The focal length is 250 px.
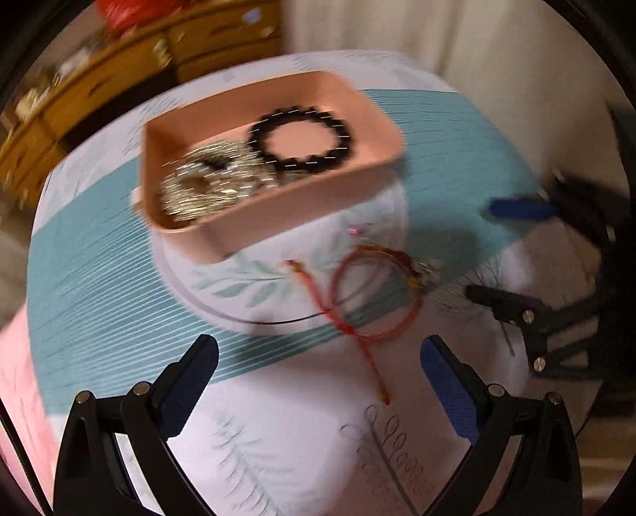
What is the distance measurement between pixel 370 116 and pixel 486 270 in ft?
0.510

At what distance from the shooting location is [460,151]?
209 millimetres

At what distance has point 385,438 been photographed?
0.125m

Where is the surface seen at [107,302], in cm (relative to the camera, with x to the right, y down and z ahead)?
(-16.6, 2.7, 14.0)

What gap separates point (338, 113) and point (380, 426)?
0.258 m

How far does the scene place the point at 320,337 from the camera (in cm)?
14.5

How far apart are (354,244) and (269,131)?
0.129 m

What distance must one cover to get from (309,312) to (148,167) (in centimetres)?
15.1

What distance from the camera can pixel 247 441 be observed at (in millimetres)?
121

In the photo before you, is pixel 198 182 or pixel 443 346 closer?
pixel 443 346

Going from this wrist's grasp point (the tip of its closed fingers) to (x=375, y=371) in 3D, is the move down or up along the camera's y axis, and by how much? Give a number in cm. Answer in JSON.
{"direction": "down", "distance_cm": 2.9}

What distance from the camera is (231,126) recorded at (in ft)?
0.621

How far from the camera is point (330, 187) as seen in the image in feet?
0.454

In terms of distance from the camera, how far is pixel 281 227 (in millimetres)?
158

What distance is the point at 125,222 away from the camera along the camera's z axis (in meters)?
0.162

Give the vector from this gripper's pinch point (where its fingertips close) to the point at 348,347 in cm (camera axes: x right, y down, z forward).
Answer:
(2.0, 1.3, 1.3)

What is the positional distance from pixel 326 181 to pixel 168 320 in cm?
13.6

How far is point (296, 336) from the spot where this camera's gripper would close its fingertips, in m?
0.019

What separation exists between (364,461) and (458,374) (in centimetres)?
10.0

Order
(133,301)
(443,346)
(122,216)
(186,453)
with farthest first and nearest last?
(122,216), (133,301), (186,453), (443,346)

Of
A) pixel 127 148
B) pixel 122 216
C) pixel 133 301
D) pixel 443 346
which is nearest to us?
pixel 443 346

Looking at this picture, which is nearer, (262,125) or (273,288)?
(273,288)

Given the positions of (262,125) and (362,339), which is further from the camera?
(262,125)

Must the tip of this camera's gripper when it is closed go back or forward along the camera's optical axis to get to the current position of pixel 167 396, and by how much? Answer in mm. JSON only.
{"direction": "back", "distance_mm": 68}

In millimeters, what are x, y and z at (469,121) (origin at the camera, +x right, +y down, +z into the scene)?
(205, -198, 235)

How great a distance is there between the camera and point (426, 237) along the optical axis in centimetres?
17.1

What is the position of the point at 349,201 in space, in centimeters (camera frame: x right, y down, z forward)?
(2.3, -4.7, 16.5)
